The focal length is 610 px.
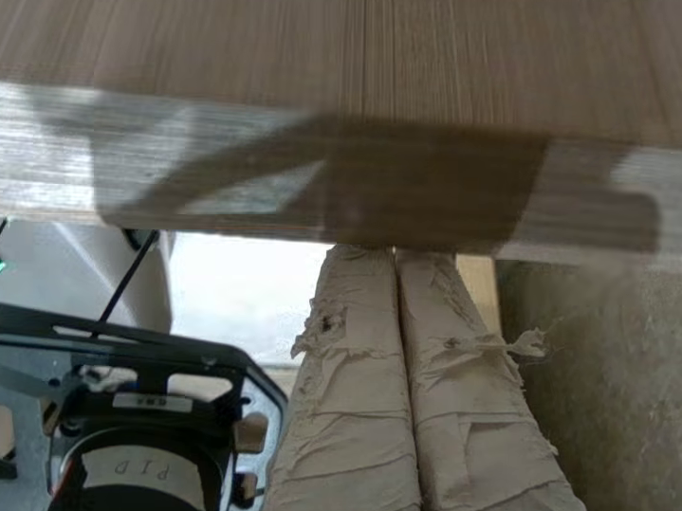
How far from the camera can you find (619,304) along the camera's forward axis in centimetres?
59.8

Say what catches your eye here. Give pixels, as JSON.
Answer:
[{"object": "drawer", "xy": [15, 159]}]

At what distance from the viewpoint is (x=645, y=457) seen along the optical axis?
0.518m

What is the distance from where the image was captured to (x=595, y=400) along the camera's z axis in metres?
0.607

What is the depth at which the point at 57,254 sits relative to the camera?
0.519 metres

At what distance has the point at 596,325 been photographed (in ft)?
2.070

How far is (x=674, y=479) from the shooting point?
0.477 metres

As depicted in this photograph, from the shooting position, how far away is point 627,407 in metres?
0.554

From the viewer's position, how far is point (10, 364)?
0.298 metres
